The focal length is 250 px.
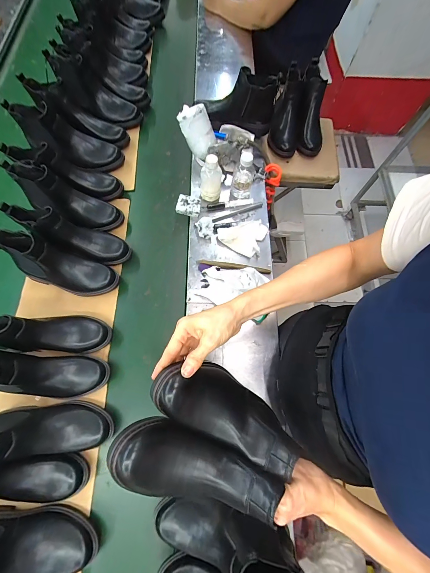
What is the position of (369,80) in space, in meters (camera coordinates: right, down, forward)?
(1.006, -1.341, 1.614)

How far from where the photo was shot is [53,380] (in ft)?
1.744

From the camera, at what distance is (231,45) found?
1.005 m

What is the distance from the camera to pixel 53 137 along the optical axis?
717 mm

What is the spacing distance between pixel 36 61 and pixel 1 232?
2.868ft

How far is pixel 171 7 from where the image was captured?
117.0 cm

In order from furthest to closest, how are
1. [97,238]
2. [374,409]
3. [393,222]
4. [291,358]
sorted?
1. [97,238]
2. [291,358]
3. [393,222]
4. [374,409]

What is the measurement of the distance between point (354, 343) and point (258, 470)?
0.202m

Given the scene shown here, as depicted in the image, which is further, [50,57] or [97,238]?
[50,57]

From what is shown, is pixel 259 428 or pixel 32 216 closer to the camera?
pixel 259 428

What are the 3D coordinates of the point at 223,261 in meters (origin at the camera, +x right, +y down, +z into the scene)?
(0.023, -0.067, 0.671)

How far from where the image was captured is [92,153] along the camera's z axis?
779 mm

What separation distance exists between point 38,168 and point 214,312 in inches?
25.32

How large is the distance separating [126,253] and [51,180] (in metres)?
0.266

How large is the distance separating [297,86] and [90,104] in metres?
0.683

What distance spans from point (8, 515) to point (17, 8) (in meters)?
1.828

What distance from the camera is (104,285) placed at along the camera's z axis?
25.08 inches

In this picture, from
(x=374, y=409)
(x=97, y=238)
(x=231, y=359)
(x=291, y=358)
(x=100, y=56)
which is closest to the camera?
(x=374, y=409)

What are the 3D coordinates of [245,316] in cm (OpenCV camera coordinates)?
(4.3, 4.2, 34.9)

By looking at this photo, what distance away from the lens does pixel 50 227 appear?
59.4 centimetres

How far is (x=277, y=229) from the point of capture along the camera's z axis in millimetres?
1198

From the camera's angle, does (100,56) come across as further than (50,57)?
Yes

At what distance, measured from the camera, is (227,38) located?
1.060 metres
